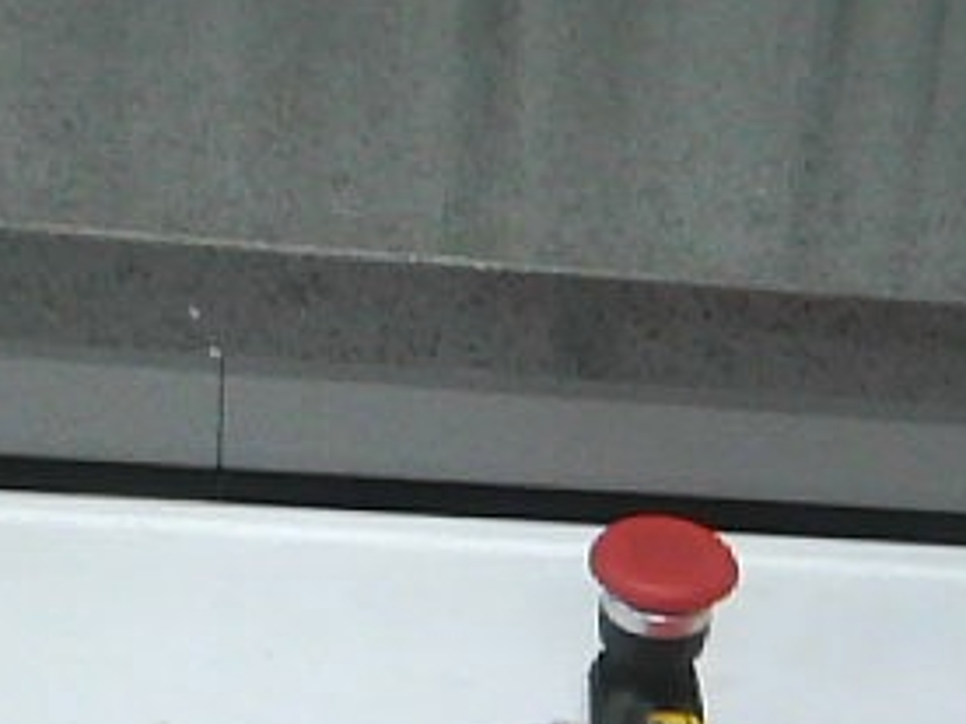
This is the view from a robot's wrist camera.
Q: Quick check: width of the red button? [centimetres] Digits only.
A: 3.8
Q: What is the depth value of the red button? [centimetres] Digits only.
A: 43.9
